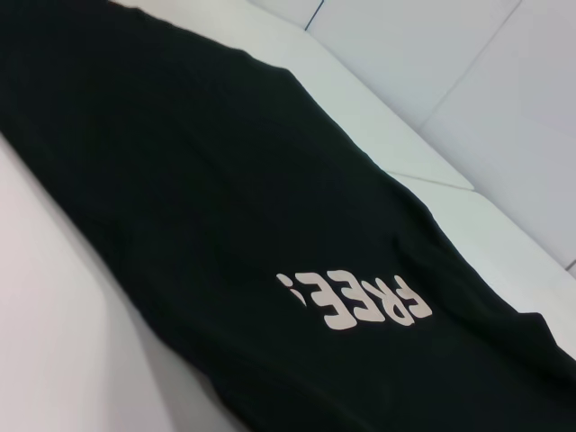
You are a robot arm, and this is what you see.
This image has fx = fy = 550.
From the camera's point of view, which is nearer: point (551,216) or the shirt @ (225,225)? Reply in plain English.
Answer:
Going with the shirt @ (225,225).
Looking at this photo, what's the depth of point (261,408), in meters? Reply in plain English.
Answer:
0.284 meters or so.
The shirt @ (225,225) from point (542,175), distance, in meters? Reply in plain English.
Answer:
Somewhere around 0.751 meters.
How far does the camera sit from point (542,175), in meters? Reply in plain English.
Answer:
The camera is 0.961 meters from point (542,175).
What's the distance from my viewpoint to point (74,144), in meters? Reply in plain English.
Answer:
That's 0.376 meters.
